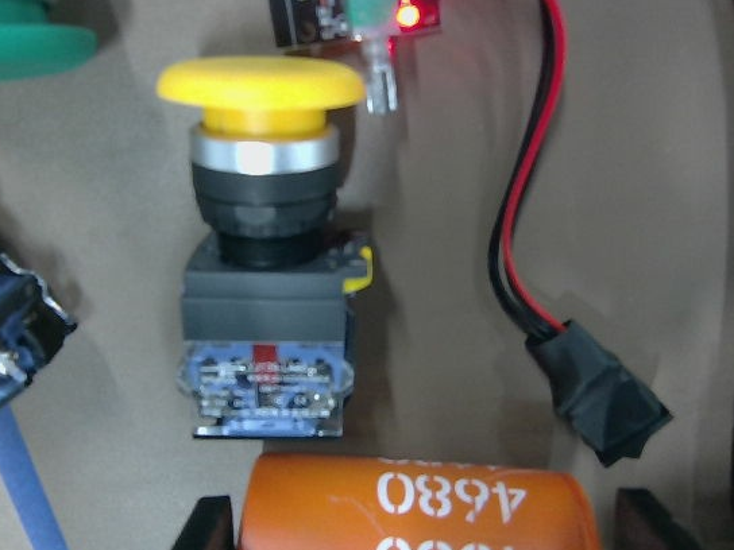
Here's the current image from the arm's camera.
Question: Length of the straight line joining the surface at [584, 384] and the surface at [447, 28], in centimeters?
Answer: About 8.8cm.

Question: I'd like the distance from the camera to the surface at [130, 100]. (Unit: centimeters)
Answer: About 14.0cm.

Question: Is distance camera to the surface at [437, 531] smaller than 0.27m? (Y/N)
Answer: Y.

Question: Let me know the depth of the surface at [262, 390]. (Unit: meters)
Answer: About 0.131m.

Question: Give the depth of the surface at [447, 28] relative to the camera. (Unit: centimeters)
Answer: About 13.6cm.

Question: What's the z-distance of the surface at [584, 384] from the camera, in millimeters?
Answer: About 150mm.

